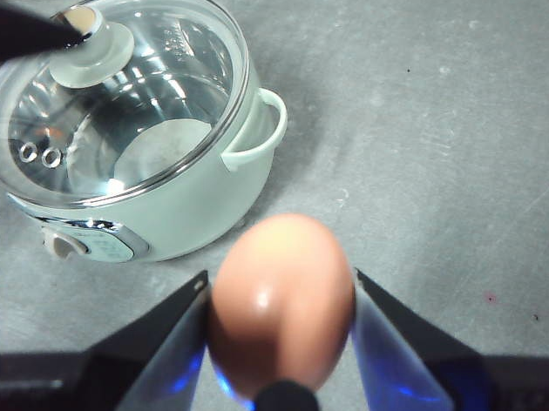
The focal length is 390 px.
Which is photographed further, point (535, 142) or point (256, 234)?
point (535, 142)

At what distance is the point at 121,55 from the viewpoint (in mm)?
304

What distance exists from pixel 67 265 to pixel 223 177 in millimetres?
221

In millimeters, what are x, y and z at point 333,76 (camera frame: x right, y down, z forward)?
(73, -160, 485)

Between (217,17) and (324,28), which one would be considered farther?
(324,28)

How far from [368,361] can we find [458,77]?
1.435 ft

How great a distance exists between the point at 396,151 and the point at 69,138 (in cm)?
34.5

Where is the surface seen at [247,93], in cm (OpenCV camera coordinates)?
(-2.1, -9.0, 31.7)

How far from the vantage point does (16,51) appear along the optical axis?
25.7cm

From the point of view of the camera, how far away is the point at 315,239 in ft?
0.37

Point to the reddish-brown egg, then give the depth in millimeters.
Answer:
[281, 319], 99 millimeters

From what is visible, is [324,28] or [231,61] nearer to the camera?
[231,61]

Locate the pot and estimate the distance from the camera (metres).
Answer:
(194, 205), 0.321 metres

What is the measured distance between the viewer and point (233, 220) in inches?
14.81

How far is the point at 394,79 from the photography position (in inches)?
18.42

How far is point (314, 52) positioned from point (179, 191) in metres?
0.31

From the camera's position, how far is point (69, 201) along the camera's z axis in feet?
0.95

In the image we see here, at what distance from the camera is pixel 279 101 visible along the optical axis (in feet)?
1.05

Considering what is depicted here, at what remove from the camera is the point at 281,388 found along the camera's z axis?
0.07m
